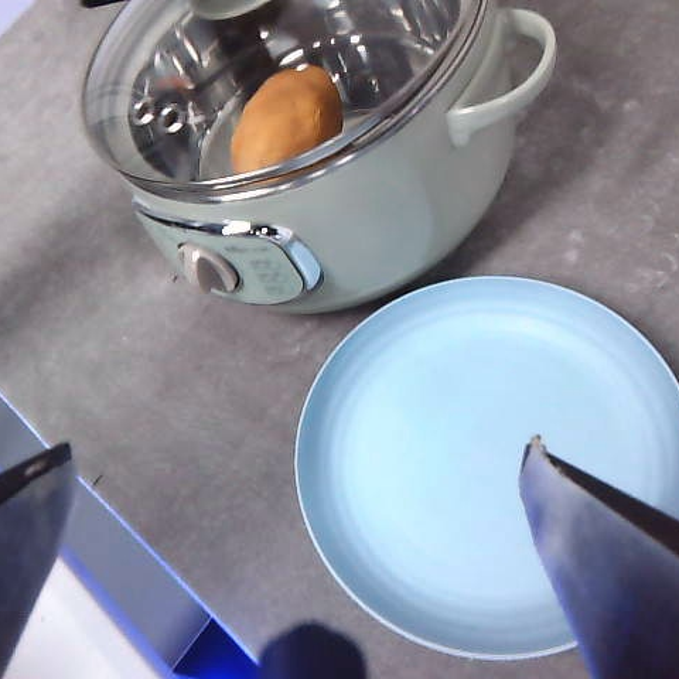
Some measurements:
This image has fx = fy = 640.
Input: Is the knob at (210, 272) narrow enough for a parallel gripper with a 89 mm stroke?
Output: yep
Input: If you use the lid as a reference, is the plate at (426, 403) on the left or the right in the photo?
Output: right
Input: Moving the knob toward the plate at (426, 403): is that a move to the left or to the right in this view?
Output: right
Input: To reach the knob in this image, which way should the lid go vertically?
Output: down
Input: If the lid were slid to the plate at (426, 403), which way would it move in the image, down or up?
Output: down
